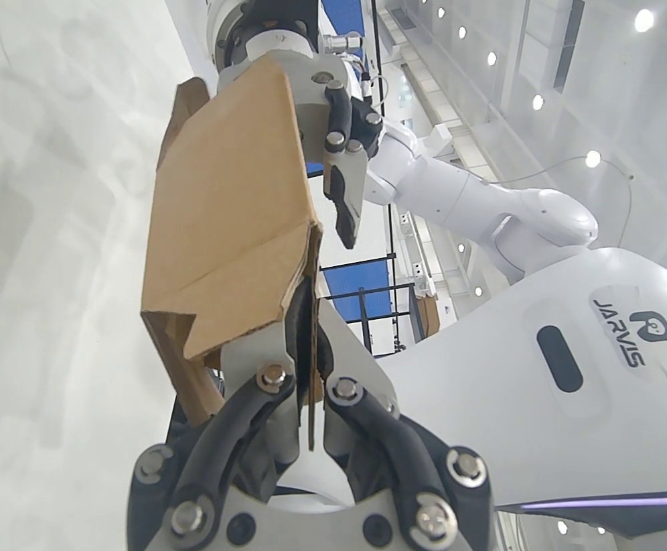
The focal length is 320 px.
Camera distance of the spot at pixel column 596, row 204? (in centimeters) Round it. Looks like 420 cm.
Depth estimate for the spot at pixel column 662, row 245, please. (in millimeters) Somewhere near 3535 mm.
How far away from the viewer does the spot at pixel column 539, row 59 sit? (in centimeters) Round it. The spot at pixel column 539, row 59 sits about 445 cm away.
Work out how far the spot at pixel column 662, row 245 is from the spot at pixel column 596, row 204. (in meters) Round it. Just about 0.92 m.
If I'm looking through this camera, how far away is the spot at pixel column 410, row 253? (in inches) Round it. Looks like 219 in.
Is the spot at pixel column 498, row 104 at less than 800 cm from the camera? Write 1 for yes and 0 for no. 1
